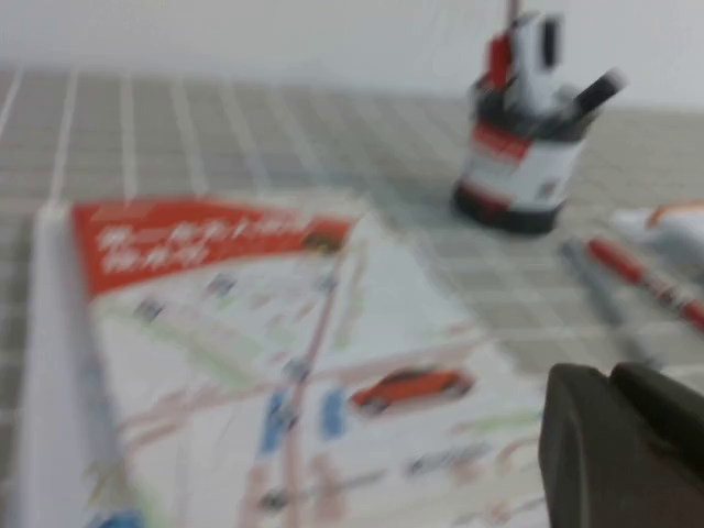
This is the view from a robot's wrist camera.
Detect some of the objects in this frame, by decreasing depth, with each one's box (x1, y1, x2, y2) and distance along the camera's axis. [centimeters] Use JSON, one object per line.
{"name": "red marker", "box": [488, 35, 512, 91], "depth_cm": 49.2}
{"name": "white plastic object", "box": [512, 13, 560, 118], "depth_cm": 48.6}
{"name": "red marker", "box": [586, 237, 704, 331], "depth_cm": 48.0}
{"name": "gray pen", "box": [559, 238, 663, 370], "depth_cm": 45.9}
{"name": "black marker", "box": [573, 70, 625, 119], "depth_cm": 44.2}
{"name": "white red book", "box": [72, 195, 544, 528], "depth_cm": 28.6}

